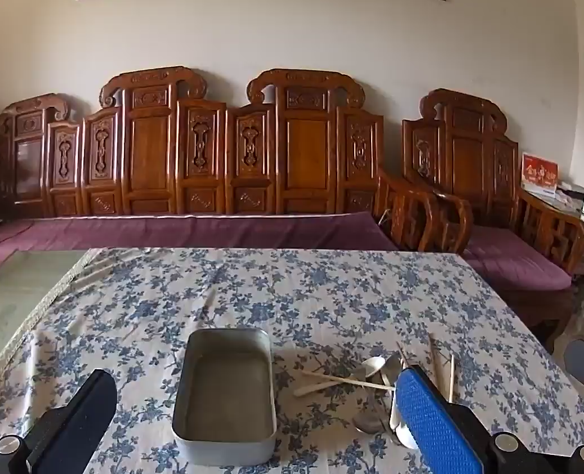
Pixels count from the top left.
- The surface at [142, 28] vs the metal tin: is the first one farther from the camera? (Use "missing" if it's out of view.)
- Yep
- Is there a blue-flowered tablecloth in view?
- Yep
